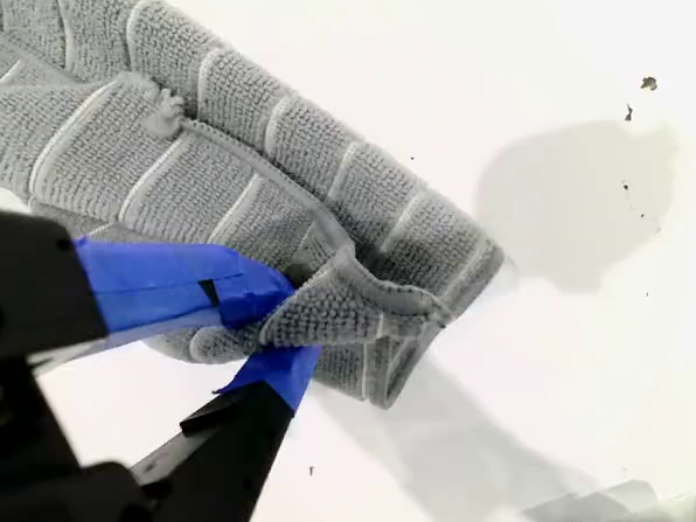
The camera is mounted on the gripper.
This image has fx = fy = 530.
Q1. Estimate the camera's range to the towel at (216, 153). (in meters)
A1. 0.151m.

